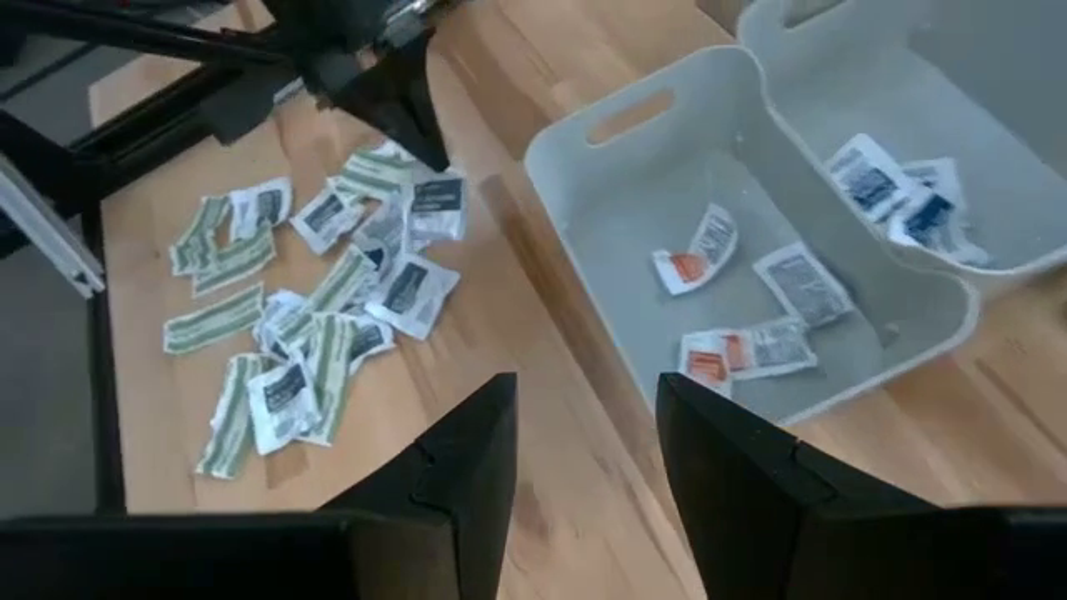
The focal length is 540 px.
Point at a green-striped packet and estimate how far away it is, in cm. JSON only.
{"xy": [227, 449], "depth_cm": 35.9}
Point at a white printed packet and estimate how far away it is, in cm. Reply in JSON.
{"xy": [405, 302], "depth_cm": 37.1}
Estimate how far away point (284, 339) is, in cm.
37.2
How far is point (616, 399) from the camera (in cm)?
31.2
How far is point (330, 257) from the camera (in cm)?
40.6
